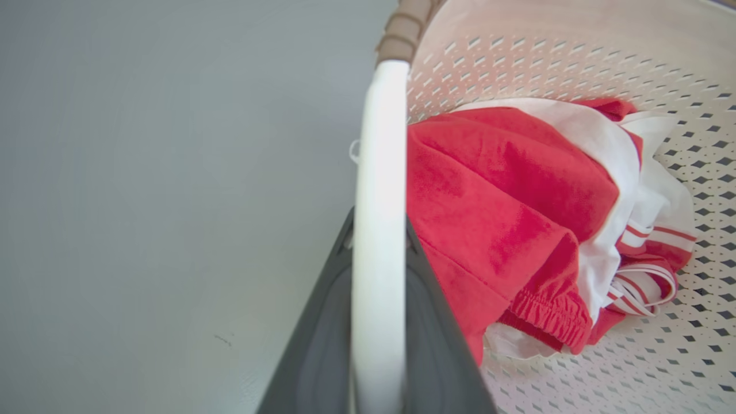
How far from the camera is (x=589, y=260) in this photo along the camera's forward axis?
164 mm

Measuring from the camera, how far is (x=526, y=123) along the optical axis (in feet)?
0.496
